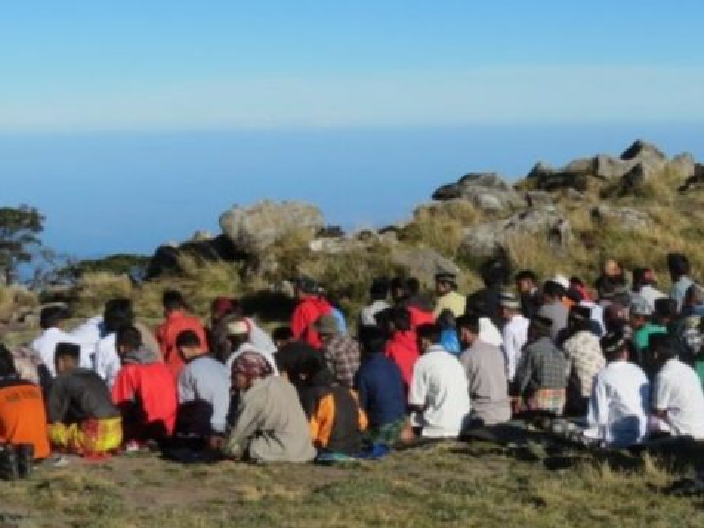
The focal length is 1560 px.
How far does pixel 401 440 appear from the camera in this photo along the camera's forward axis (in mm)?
13915

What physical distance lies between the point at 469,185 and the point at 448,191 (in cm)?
50

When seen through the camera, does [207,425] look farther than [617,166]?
No

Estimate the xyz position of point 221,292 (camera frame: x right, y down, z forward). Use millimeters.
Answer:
(-2085, 455, 25229)

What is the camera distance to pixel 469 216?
27992 millimetres

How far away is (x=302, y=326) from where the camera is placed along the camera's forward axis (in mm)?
16639

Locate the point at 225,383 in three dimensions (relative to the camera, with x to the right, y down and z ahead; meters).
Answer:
(-1.12, 1.07, 13.97)

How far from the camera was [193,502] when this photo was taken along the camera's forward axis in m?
11.7

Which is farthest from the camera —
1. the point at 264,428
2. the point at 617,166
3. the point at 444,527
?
the point at 617,166

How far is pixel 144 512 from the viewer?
1125 centimetres

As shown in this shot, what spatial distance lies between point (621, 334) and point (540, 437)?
1183 mm

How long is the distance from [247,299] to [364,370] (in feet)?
35.3

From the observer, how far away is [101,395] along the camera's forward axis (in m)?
13.2

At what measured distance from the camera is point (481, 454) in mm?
13347

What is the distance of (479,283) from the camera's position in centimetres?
2463

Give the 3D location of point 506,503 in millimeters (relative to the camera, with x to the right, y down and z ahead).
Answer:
(1143, 1779, 11453)

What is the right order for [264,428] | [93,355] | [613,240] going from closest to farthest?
[264,428] < [93,355] < [613,240]

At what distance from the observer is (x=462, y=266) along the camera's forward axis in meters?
25.3

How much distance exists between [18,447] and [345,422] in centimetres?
274

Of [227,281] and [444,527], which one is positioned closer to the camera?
[444,527]

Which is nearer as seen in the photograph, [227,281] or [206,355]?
[206,355]

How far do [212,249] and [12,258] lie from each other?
21.8 m

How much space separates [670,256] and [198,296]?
9.00 m
